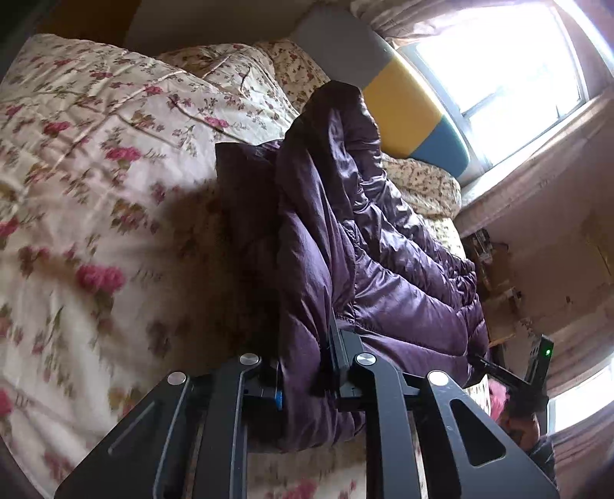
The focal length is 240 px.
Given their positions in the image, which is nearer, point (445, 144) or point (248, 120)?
point (248, 120)

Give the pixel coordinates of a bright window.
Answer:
(510,69)

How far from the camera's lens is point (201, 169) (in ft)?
0.616

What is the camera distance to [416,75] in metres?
0.741

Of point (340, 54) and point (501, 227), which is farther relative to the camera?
point (501, 227)

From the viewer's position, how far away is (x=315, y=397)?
85 mm

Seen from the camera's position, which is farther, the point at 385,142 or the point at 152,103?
the point at 385,142

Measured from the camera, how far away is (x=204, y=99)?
214mm

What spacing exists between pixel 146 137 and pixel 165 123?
0.101 feet

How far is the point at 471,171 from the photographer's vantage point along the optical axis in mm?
1281

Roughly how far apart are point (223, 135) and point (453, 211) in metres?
1.266

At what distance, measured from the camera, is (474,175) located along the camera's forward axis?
1.305 m

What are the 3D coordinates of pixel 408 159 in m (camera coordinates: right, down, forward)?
(0.463, -0.434, 0.947)

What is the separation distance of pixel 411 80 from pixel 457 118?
60.4 cm

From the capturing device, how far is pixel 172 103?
182 millimetres

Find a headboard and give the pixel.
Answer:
(407, 111)

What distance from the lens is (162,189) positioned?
151 millimetres

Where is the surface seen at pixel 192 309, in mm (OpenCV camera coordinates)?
(-72, 34, 132)

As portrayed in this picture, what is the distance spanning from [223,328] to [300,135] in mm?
133
